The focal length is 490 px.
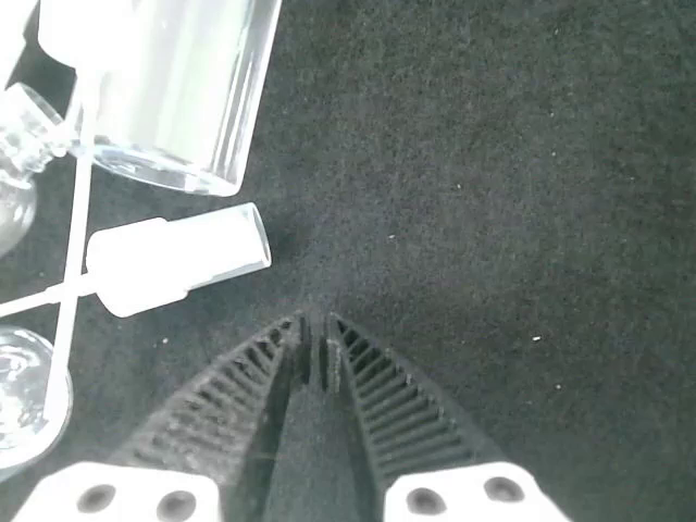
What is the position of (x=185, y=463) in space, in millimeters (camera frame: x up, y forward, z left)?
(-36, 85, 27)

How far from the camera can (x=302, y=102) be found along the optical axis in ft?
0.508

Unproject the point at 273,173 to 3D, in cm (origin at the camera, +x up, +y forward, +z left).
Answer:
(2.6, 15.4, 2.1)

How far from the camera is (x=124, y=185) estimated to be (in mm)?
151

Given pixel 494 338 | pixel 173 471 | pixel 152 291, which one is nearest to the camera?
pixel 173 471

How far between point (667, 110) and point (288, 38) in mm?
117

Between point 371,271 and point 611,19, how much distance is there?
106 millimetres

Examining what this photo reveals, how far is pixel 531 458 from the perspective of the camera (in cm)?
14.8

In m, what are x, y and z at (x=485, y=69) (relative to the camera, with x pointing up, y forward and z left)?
(0.058, 0.152, -0.044)

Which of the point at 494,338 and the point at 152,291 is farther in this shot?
the point at 494,338

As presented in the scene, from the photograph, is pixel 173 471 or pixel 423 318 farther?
pixel 423 318

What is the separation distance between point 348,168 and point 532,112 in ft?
0.192

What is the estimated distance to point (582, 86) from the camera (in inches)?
5.91

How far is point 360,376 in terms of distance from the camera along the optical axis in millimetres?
108

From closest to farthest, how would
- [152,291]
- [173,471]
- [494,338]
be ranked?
[173,471] < [152,291] < [494,338]

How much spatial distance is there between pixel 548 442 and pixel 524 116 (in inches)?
3.87

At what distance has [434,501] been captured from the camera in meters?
0.077

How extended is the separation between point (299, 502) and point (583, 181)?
131 millimetres

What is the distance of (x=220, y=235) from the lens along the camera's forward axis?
134 mm

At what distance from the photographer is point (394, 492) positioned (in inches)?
2.99

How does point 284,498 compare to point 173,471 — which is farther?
point 284,498

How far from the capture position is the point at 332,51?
0.155 meters

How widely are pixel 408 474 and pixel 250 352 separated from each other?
0.047 meters
